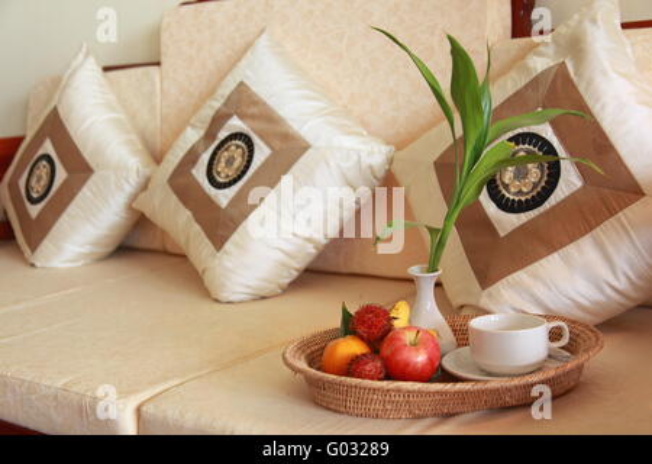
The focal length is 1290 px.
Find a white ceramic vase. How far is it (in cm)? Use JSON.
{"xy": [429, 308], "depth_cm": 152.8}
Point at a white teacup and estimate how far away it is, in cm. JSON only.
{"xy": [512, 342], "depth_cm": 141.0}
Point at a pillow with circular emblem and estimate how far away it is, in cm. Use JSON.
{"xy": [262, 176], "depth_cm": 200.3}
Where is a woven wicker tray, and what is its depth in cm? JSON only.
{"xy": [439, 389], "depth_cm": 137.1}
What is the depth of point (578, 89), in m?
1.680
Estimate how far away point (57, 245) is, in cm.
233.6
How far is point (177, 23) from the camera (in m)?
2.384
